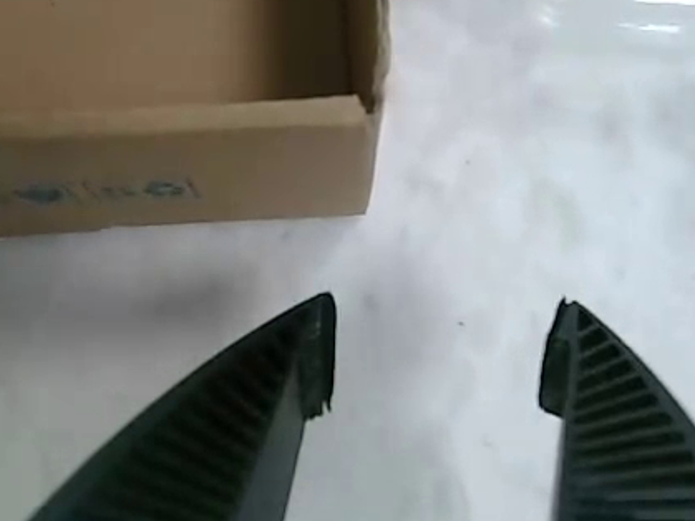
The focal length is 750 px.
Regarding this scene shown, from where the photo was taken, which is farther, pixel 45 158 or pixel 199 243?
pixel 199 243

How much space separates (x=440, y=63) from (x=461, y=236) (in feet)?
0.141

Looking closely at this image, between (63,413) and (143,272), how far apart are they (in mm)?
35

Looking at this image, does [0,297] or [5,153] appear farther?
[0,297]

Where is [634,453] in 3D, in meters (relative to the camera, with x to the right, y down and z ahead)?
(0.037, 0.025, 0.096)

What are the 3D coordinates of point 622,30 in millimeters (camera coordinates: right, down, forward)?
(67, -56, 179)

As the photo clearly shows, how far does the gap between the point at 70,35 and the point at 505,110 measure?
0.107 metres

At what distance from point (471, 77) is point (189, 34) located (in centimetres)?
7.0

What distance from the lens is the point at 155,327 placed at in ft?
0.562

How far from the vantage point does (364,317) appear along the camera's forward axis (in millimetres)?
168

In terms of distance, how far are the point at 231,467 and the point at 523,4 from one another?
136 millimetres

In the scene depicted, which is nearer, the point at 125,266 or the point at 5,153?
the point at 5,153

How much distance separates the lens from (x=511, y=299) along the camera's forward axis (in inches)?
6.64

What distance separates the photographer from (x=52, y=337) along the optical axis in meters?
0.172

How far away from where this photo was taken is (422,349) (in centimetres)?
16.6

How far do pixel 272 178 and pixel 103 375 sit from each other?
6.2cm

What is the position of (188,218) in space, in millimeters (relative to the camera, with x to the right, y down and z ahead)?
(-36, -10, 172)

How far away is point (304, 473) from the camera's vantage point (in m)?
0.162

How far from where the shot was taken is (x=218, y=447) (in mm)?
100

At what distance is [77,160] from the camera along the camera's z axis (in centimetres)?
13.1

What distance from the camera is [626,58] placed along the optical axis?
0.177 metres
